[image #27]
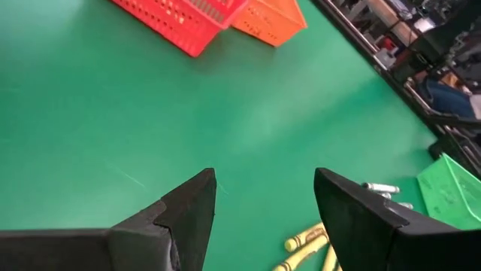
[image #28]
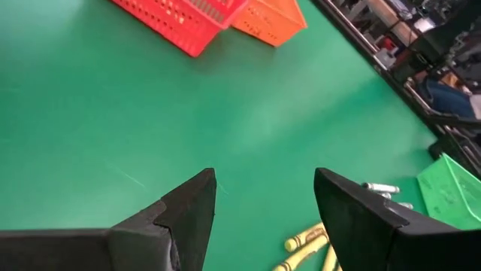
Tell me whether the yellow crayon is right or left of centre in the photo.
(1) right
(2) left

1

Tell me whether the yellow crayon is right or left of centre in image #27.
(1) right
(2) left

1

